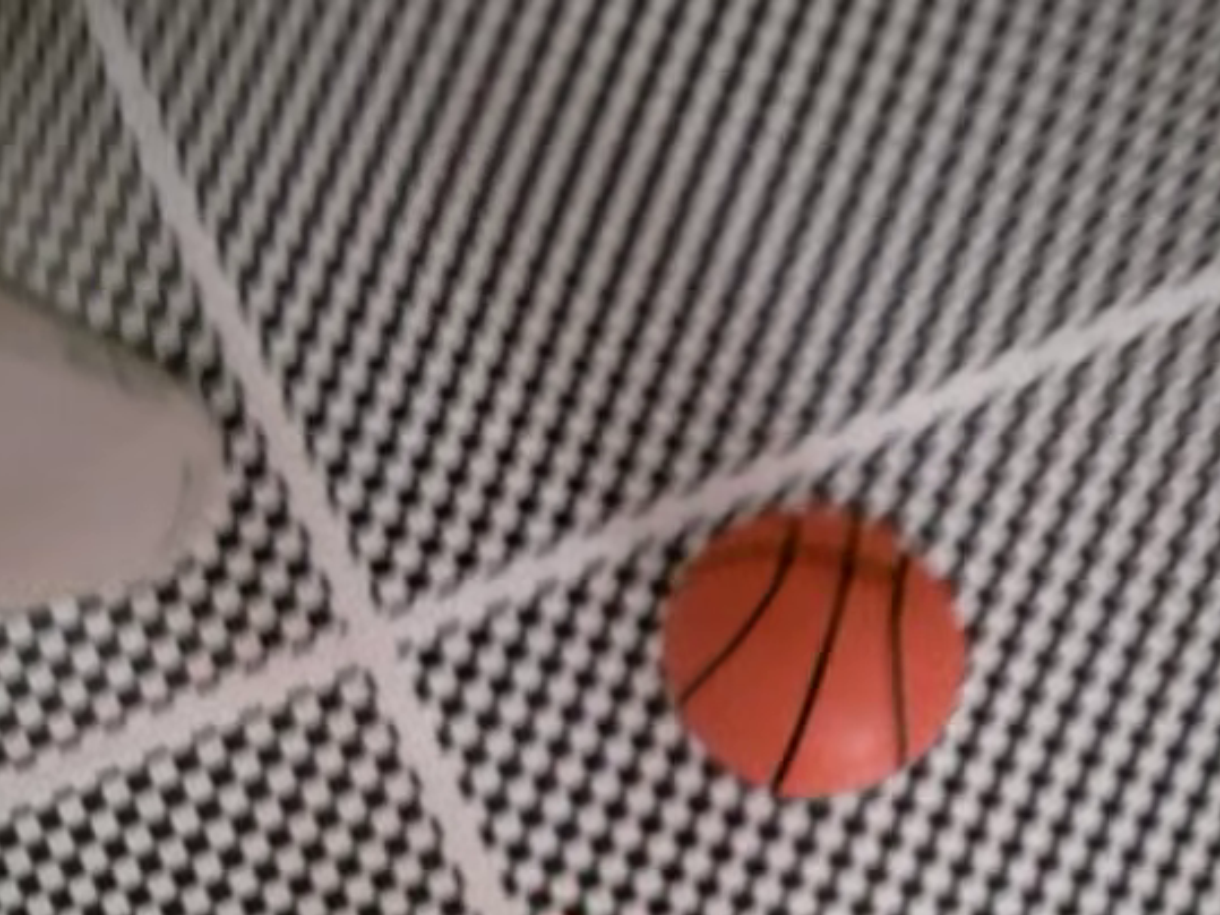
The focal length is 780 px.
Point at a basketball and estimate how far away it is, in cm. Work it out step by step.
Pixel: (813, 635)
Edges: (709, 546), (914, 760)
Size in the image = √((914 − 709)² + (760 − 546)²) = 296 px
True size ≈ 5.4 cm
Distance from the camera = focal length × true size ÷ size in the image = 780 × 5.4 ÷ 296 = 14.2 cm
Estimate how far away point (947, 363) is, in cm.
18.9
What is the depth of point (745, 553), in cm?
14.9
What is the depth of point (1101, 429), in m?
0.190
